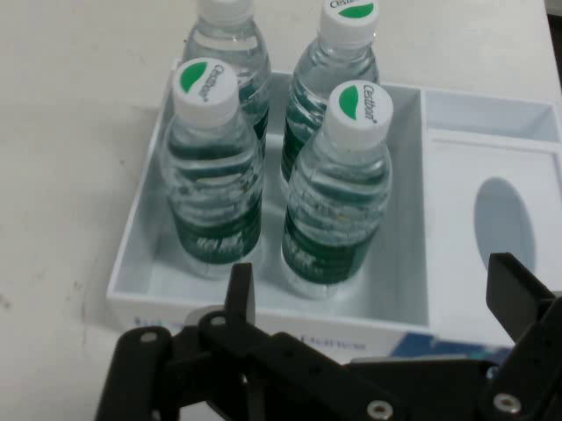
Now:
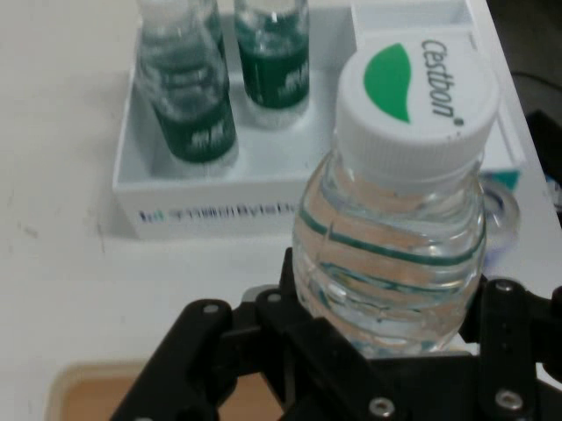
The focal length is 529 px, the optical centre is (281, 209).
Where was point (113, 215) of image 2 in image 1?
[103, 295]
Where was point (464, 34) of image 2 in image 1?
[549, 155]
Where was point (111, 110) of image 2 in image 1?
[121, 156]
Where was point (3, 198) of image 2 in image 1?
out of view
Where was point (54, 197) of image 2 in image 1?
[37, 259]
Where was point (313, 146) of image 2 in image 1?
hidden
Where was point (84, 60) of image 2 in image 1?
[100, 86]
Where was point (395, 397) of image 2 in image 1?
on the gripper
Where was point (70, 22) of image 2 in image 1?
[91, 35]
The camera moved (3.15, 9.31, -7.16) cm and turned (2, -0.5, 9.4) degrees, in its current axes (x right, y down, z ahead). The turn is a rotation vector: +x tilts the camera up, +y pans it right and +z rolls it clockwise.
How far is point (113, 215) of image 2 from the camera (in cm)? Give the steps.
In image 1: (103, 295)
Lens distortion: small
Without the rotation = (103, 295) rotated by (-2, 0.5, -9.4) degrees = (125, 341)
Parallax in y = 341 - 215 = 126 px
Pixels from centre = 341 - 209 = 132 px
Depth = (focal length × move down - pixels from centre × move ahead) / parallax = (529 × 9.31 - 132 × (-7.16)) / 126 = (4924.99 - (-945.12)) / 126 = 5870.11 / 126 = 46.6 cm
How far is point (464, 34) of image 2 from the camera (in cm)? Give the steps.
In image 1: (549, 155)
Lens distortion: small
Without the rotation = (549, 155) rotated by (-2, 0.5, -9.4) degrees = (543, 130)
Parallax in y = 130 - 34 = 96 px
Pixels from centre = 130 - 209 = -79 px
Depth = (focal length × move down - pixels from centre × move ahead) / parallax = (529 × 9.31 - (-79) × (-7.16)) / 96 = (4924.99 - 565.64) / 96 = 4359.35 / 96 = 45.4 cm
